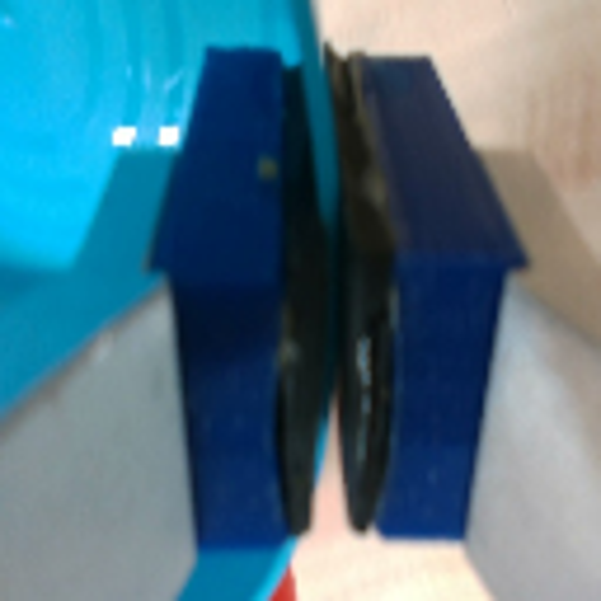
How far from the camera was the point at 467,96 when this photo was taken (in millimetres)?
187

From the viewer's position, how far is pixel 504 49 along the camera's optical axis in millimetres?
182

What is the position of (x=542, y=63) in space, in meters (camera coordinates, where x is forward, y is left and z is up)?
(0.184, -0.076, 0.056)

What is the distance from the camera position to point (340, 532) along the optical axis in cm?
28.3

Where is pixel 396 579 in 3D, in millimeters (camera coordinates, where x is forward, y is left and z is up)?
(304, -50, -109)

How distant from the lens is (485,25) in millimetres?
179

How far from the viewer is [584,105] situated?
0.626 ft

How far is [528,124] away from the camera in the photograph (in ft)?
0.632

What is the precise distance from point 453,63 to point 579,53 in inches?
1.57

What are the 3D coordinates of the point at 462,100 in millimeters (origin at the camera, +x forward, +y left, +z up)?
(187, -52, 48)

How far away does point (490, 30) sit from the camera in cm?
18.0

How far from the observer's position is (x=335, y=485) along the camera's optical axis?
10.49 inches

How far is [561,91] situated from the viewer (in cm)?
18.8

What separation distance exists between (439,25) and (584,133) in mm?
60
